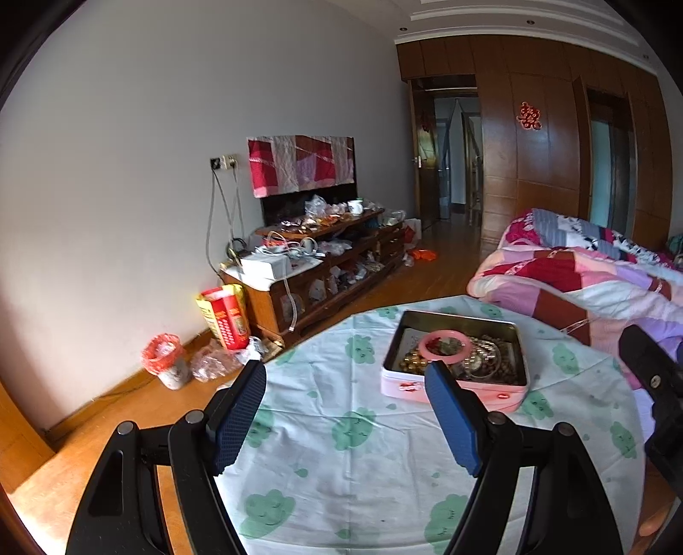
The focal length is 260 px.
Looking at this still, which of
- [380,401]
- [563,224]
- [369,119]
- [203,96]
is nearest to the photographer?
[380,401]

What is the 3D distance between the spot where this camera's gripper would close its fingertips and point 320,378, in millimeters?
250

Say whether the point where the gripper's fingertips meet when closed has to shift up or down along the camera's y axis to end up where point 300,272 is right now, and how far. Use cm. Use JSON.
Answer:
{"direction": "up", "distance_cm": 14.2}

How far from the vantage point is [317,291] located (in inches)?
59.12

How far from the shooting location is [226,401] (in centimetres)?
7.9

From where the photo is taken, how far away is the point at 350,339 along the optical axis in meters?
0.44

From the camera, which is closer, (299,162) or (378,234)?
(299,162)

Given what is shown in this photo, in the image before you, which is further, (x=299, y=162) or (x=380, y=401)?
(x=299, y=162)

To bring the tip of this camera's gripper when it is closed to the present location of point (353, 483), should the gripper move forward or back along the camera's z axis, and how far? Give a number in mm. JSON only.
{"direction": "forward", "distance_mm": 92}

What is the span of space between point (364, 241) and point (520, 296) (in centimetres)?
129.9

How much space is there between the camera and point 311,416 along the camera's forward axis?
0.30 metres

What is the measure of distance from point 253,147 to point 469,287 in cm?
128.0

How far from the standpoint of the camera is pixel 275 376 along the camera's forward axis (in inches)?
14.49

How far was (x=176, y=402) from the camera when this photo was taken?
101.9 cm

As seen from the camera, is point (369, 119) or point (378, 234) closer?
point (378, 234)

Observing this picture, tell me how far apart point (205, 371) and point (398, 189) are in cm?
258.4

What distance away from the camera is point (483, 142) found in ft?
7.64

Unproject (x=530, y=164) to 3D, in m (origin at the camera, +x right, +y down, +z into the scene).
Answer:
(2.031, -1.420, 2.073)

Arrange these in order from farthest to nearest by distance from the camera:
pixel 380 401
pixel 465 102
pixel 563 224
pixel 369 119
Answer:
1. pixel 465 102
2. pixel 369 119
3. pixel 563 224
4. pixel 380 401

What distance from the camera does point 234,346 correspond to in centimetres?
132.8

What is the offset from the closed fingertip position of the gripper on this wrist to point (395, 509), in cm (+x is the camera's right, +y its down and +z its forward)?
(5.0, 17.5, 5.8)

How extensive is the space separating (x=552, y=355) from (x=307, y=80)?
219.1 centimetres

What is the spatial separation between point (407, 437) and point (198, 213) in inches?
56.96

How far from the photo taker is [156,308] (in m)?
1.16

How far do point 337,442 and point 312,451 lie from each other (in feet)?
0.10

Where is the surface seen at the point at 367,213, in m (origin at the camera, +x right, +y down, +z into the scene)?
(0.157, -0.559, 1.747)

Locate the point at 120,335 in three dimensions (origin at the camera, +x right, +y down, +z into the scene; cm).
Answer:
(-119.2, 21.9, 100.4)
